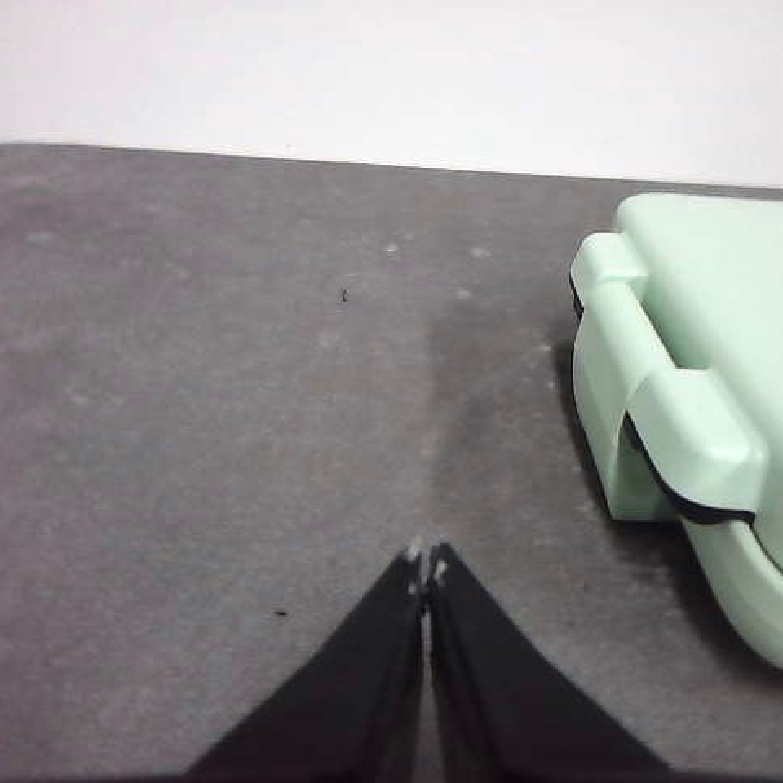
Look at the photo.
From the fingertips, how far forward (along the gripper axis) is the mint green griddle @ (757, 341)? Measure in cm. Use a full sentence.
Counting only the direction the gripper points, the mint green griddle @ (757, 341) is ahead of the jaw tips by 14.2 cm.

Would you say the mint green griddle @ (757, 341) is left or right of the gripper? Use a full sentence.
The side of the gripper that the mint green griddle @ (757, 341) is on is the right.

